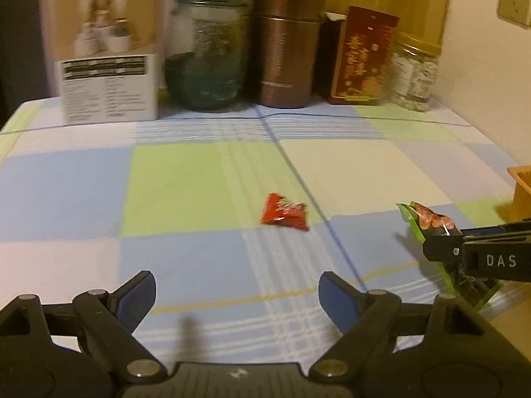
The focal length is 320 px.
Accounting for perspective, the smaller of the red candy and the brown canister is the red candy.
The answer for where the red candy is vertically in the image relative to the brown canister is down.
